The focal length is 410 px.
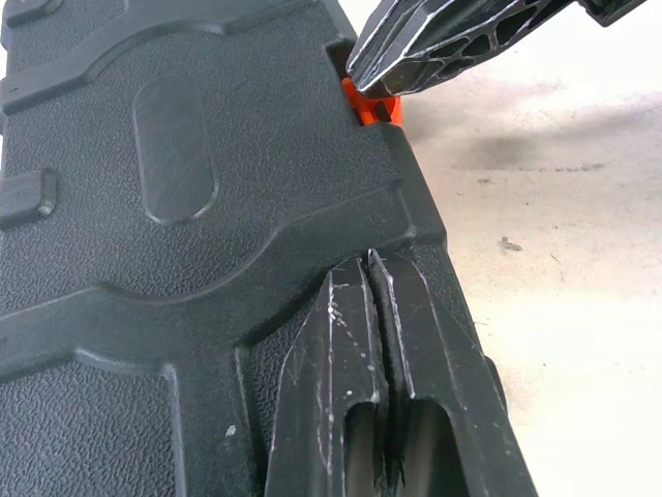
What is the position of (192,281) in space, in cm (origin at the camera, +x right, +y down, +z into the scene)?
(-3.3, 0.8, 9.8)

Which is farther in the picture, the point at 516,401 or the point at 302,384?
the point at 516,401

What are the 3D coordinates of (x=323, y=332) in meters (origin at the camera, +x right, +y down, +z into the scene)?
(-0.001, 0.014, 0.068)

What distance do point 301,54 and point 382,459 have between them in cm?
11.1

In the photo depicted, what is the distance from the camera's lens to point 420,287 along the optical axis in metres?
0.077

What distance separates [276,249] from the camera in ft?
0.321

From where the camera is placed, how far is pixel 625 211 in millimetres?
130

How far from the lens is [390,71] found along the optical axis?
0.111 metres

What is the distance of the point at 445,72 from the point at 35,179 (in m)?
0.122

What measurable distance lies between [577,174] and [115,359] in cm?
14.9

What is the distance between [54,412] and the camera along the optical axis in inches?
3.49

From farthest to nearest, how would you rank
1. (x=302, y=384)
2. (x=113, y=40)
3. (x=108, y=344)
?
(x=113, y=40)
(x=108, y=344)
(x=302, y=384)

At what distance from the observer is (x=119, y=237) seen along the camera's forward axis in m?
0.106

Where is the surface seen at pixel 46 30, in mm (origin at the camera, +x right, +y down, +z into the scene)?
(-104, -80, 146)

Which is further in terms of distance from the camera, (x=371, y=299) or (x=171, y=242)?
(x=171, y=242)

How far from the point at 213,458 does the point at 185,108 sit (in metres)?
0.095

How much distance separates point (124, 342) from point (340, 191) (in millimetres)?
62

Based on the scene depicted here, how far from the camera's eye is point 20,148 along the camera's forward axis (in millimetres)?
124

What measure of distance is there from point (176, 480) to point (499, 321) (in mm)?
96

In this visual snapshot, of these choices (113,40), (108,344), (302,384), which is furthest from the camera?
(113,40)

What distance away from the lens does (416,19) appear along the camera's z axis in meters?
0.102

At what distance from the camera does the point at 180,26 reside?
0.437 feet

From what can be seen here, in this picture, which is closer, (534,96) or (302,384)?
(302,384)
